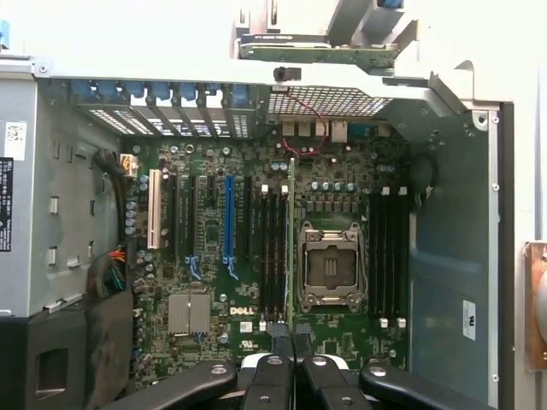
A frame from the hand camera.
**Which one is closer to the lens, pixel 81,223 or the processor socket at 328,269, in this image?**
Pixel 81,223

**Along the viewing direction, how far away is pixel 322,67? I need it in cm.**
23.8 centimetres

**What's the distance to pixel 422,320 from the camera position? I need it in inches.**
14.1 inches

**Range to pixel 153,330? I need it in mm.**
371 millimetres

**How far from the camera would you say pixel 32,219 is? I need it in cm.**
22.9 centimetres

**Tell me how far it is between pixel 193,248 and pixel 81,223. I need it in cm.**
11.5 centimetres

